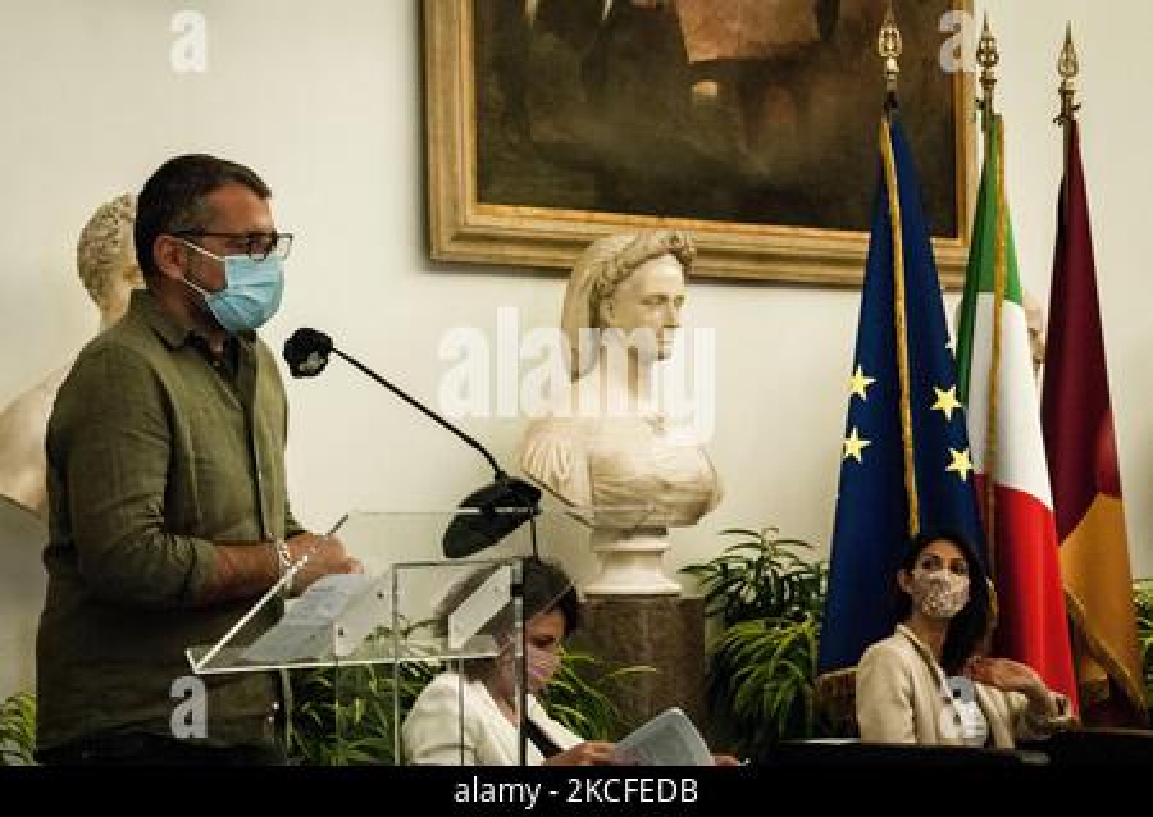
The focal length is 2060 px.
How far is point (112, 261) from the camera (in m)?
5.20
